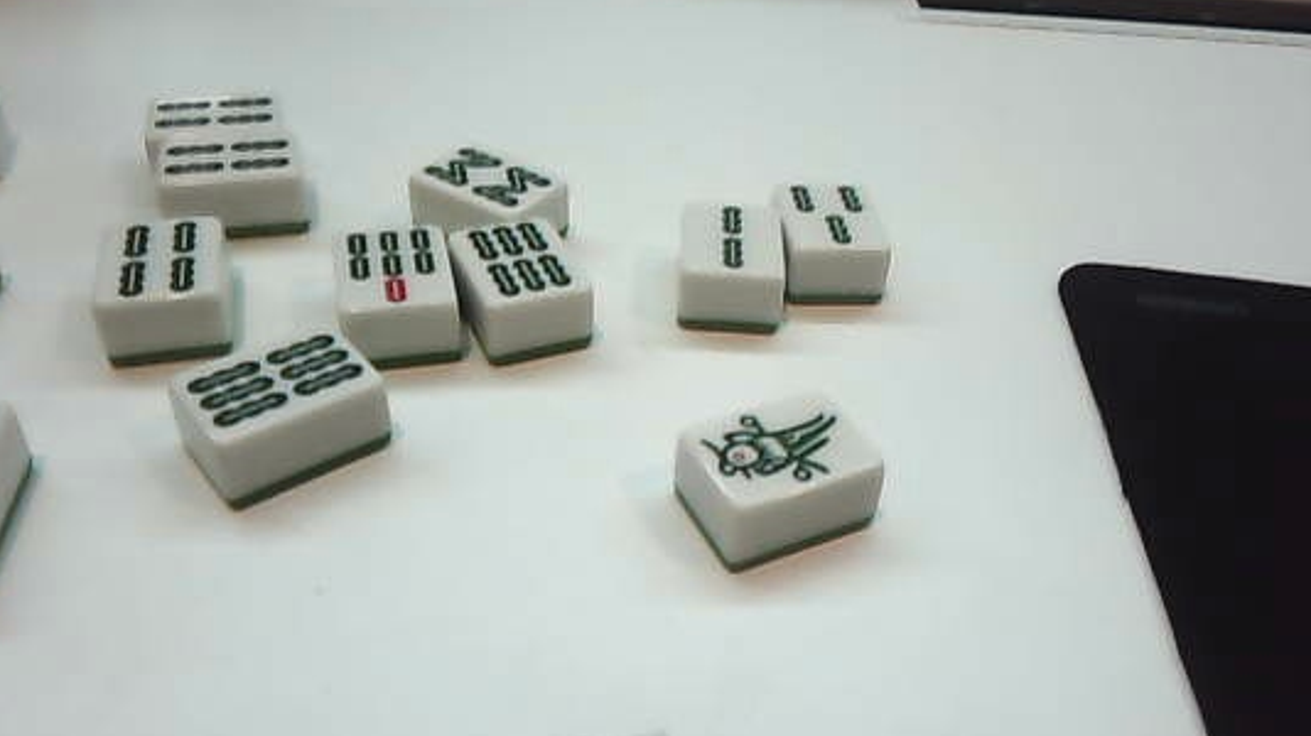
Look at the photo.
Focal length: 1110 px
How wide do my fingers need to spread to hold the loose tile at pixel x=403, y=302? A gripper closing on the loose tile at pixel x=403, y=302 needs an opening of about 3.2 centimeters.
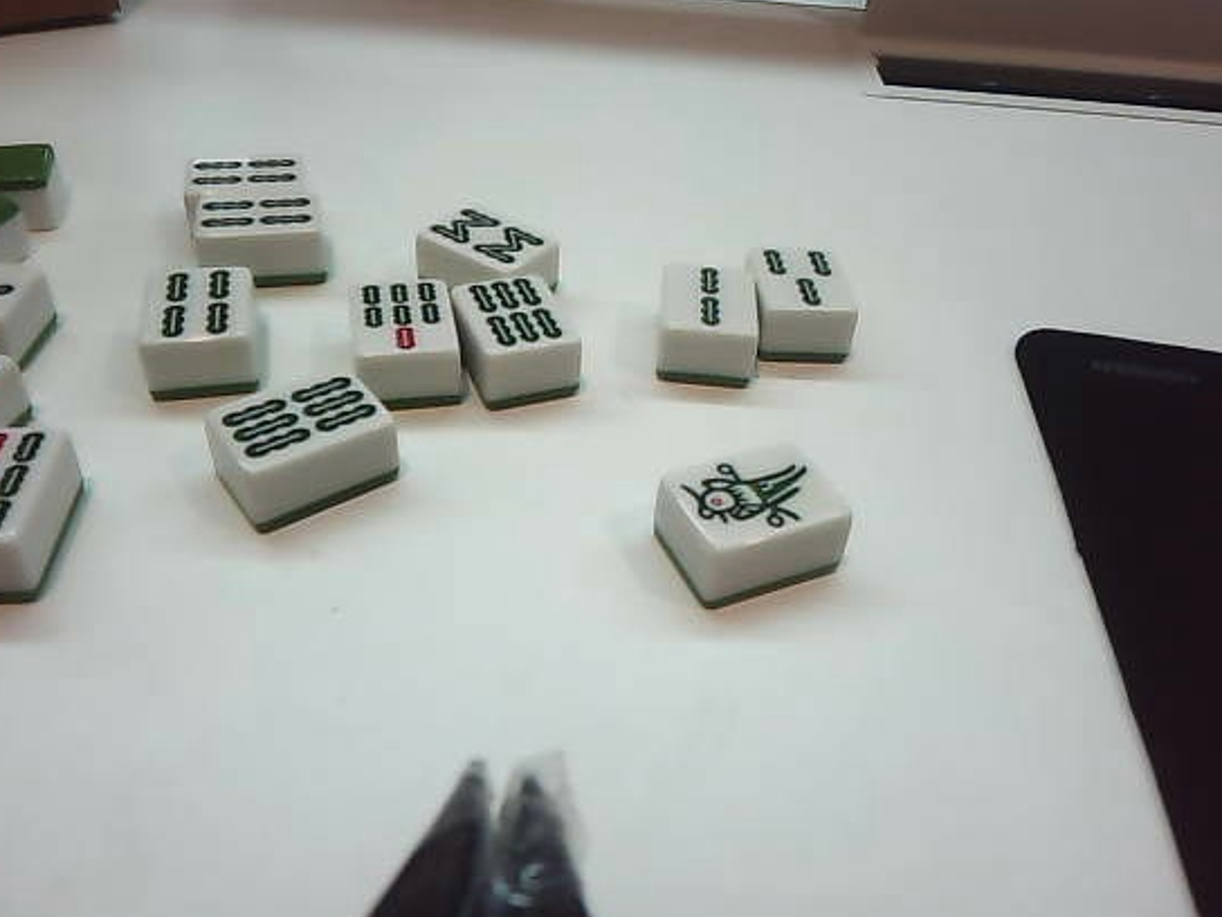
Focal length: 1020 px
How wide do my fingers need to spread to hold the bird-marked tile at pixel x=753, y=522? A gripper closing on the bird-marked tile at pixel x=753, y=522 needs an opening of about 5.0 centimeters.
